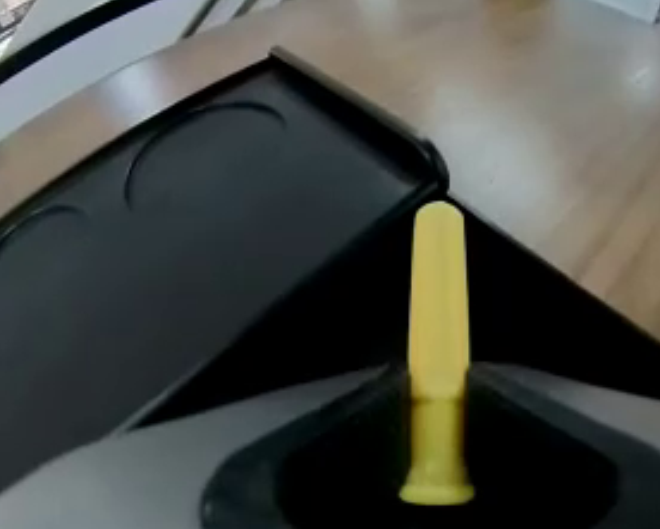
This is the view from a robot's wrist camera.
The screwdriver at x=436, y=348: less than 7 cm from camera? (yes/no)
No

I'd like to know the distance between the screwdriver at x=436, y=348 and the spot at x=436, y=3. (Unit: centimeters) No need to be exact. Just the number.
48

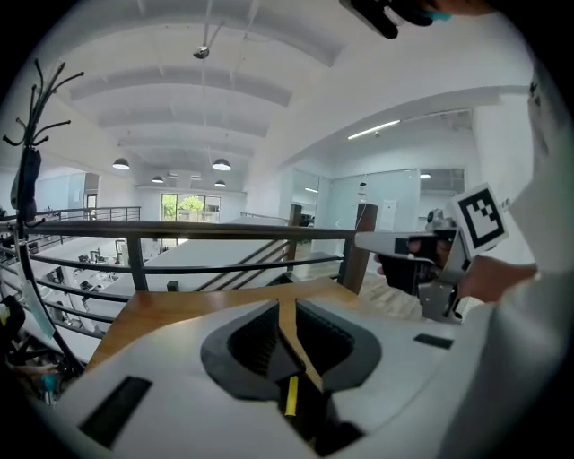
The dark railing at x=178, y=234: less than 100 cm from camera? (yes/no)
Yes

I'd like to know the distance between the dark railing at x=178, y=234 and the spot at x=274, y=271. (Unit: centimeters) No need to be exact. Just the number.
223

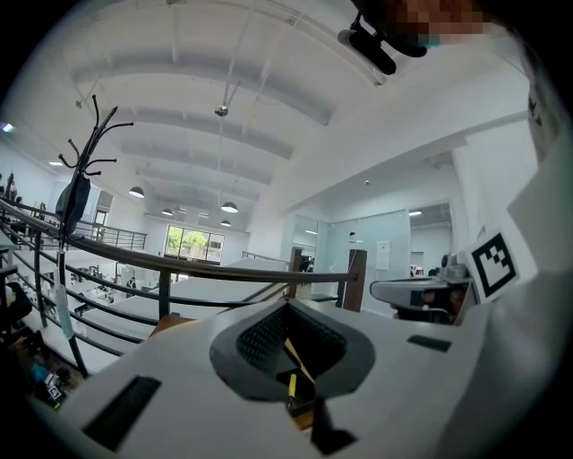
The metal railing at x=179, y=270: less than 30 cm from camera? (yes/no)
No

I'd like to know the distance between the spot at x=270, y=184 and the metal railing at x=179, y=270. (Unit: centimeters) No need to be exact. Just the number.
497

